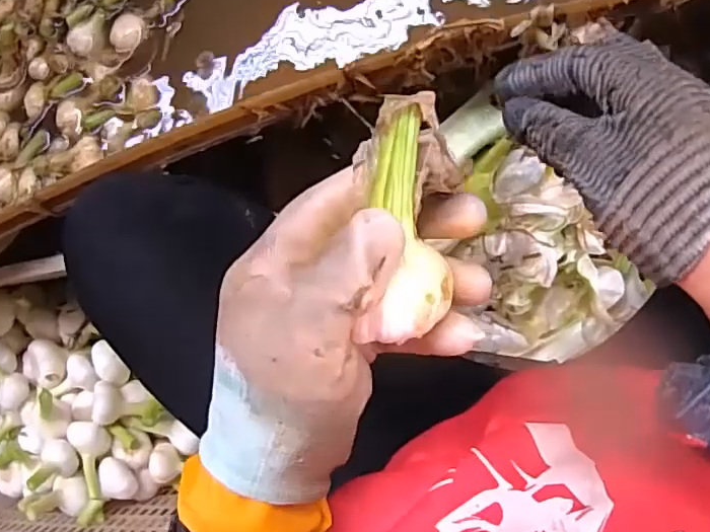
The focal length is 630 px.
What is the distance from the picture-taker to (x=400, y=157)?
0.785ft

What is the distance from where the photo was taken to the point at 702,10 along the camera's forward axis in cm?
74.3

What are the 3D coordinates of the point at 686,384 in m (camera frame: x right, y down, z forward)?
(0.139, 0.052, 0.236)

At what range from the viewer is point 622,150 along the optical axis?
24.1 cm

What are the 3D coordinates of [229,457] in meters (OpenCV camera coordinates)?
(-0.052, 0.076, 0.240)

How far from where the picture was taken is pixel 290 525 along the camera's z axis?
0.26 metres

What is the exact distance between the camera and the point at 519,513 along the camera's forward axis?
0.891 ft

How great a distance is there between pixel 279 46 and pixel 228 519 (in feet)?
1.64

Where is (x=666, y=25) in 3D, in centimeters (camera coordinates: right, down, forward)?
(41.8, -33.6, 73.9)

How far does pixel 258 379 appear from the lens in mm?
231

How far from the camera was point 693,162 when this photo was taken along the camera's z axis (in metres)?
0.22

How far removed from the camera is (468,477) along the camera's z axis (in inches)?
11.60

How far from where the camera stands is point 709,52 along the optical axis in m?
0.74
